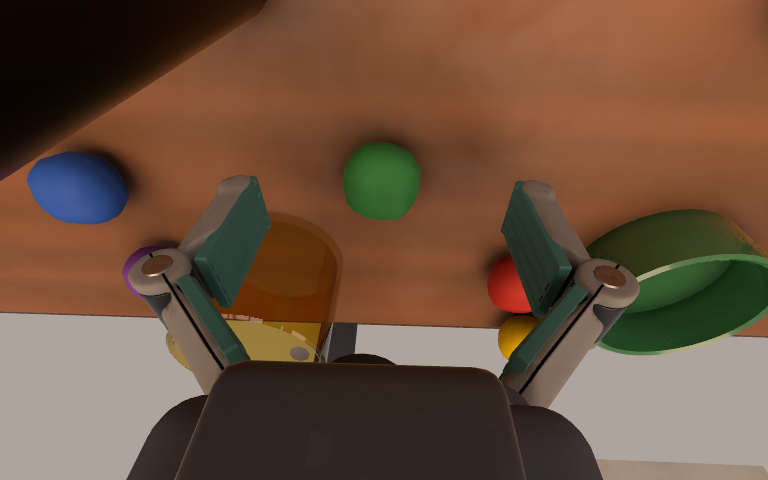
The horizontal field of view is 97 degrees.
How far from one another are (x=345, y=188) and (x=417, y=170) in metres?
0.031

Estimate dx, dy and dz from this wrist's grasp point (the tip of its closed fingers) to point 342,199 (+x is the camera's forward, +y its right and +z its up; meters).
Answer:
(0.042, -0.022, 0.006)

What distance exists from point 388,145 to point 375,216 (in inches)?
1.20

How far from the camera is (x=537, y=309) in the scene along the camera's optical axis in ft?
0.353

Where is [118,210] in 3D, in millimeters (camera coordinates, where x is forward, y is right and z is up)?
(164, -128, 14)

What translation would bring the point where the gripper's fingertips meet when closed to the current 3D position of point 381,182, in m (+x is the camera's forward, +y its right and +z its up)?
(0.000, -0.001, 0.008)

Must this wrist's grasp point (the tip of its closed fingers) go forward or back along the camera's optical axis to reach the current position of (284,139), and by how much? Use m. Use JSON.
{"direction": "forward", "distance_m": 0.020}

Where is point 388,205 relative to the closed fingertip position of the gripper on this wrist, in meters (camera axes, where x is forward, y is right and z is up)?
(0.006, 0.001, 0.000)

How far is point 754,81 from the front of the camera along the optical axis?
13.1 centimetres

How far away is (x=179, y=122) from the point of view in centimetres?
15.1

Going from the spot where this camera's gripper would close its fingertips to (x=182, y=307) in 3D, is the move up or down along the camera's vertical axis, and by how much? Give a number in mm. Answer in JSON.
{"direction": "down", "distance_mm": 32}

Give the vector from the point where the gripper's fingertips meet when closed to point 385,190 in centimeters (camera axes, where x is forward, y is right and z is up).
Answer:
(0.1, 0.0, 0.5)

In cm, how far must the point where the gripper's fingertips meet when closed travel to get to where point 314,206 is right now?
5.9

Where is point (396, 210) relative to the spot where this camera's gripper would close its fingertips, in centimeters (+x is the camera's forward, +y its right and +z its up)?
(0.9, 0.5, -0.2)

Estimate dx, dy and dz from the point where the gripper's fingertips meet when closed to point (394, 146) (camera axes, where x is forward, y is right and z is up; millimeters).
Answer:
(7, 4, 25)

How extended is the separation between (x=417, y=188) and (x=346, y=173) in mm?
31

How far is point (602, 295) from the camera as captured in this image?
86mm

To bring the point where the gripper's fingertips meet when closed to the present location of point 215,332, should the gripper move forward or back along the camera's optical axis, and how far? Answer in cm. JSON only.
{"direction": "back", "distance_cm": 5.7}

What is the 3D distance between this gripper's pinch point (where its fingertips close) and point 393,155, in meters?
0.020

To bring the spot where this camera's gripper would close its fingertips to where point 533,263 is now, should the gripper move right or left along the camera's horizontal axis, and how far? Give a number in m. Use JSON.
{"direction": "right", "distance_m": 0.048}
